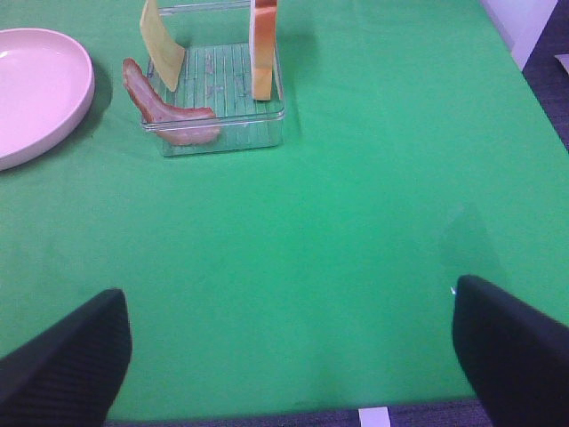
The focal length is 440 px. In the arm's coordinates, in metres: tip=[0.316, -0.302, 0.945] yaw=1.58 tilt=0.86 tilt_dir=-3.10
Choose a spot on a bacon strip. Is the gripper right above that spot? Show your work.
Bacon strip: pixel (155, 110)
Spot straight below the gripper: (287, 392)
Error right in the image ~ -0.121 m
Error up in the image ~ 0.242 m
Image right, in the arm's axes = (cos(yaw), sin(yaw)) = (cos(1.58), sin(1.58)) = (-0.009, 1.000)
Image up, in the arm's axes = (-sin(yaw), cos(yaw)) = (-1.000, -0.009)
Move = error right * image right + error up * image up = -0.121 * (-0.009, 1.000) + 0.242 * (-1.000, -0.009) = (-0.241, -0.123) m
New position = tip + move = (0.316, -0.302) + (-0.241, -0.123) = (0.075, -0.425) m
Distance to move = sqrt((-0.241)**2 + (-0.123)**2) = 0.271 m
Lined up (within 0.02 m)? 0.271 >= 0.02, so no
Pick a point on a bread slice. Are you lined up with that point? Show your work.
Bread slice: pixel (263, 75)
Spot straight below the gripper: (287, 392)
Error right in the image ~ -0.020 m
Error up in the image ~ 0.295 m
Image right, in the arm's axes = (cos(yaw), sin(yaw)) = (cos(1.58), sin(1.58)) = (-0.009, 1.000)
Image up, in the arm's axes = (-sin(yaw), cos(yaw)) = (-1.000, -0.009)
Move = error right * image right + error up * image up = -0.020 * (-0.009, 1.000) + 0.295 * (-1.000, -0.009) = (-0.295, -0.023) m
New position = tip + move = (0.316, -0.302) + (-0.295, -0.023) = (0.021, -0.325) m
Distance to move = sqrt((-0.295)**2 + (-0.023)**2) = 0.296 m
Lined up (within 0.02 m)? 0.296 >= 0.02, so no
